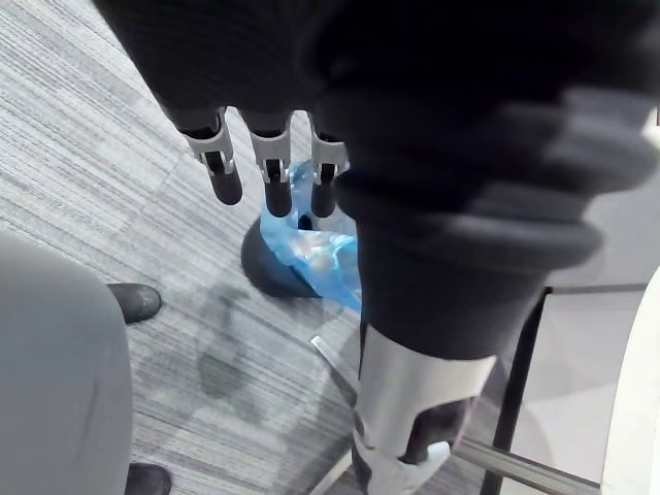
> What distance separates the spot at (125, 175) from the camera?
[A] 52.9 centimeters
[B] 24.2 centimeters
A
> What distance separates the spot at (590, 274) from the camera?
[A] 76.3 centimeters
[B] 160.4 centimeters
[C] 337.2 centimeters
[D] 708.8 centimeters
A
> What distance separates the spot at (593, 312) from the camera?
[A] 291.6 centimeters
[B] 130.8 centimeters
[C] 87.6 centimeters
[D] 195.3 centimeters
C
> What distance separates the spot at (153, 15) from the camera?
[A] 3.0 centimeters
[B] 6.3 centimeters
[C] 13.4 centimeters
B
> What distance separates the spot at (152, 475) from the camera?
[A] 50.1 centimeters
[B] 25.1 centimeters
A
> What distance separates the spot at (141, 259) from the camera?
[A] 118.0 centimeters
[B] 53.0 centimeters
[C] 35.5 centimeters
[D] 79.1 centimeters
B
